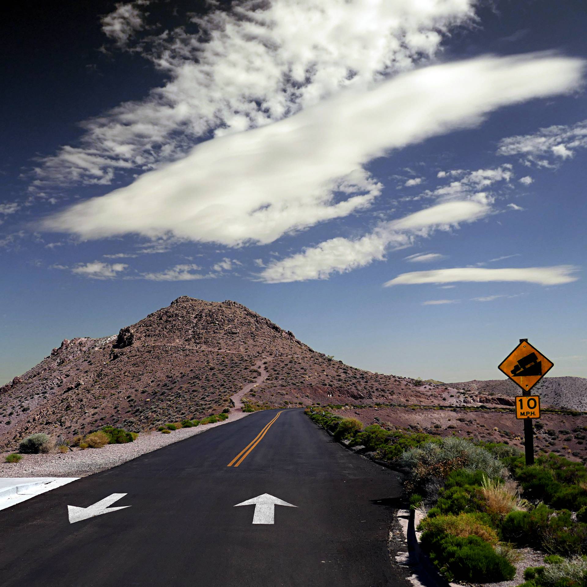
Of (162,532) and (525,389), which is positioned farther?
(525,389)

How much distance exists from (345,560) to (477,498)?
3.16 m

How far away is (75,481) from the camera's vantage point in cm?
1338

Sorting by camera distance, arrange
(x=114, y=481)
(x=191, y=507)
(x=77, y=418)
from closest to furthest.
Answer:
1. (x=191, y=507)
2. (x=114, y=481)
3. (x=77, y=418)

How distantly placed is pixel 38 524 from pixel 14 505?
7.14 feet

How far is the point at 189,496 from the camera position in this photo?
444 inches

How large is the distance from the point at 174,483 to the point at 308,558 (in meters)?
7.14

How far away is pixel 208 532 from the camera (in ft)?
27.1

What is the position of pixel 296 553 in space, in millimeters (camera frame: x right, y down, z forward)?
(52, 4199, 7188)

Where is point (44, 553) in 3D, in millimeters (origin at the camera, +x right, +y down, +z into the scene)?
(-4050, 4234, 7230)

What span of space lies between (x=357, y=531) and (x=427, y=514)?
4.61 ft

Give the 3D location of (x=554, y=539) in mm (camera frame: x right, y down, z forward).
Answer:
(4028, 3797, 6871)

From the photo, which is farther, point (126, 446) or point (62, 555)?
point (126, 446)

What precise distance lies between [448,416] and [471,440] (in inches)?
1715

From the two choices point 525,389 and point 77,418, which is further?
point 77,418

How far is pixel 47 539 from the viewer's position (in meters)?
7.97

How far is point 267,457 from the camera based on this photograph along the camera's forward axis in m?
17.7

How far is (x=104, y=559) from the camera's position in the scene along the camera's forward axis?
692 cm

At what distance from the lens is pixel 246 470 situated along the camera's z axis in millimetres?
14695

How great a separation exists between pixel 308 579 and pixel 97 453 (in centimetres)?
1690

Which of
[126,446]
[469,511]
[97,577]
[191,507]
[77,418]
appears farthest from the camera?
[77,418]

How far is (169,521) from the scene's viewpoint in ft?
29.5

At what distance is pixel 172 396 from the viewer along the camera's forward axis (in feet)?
246
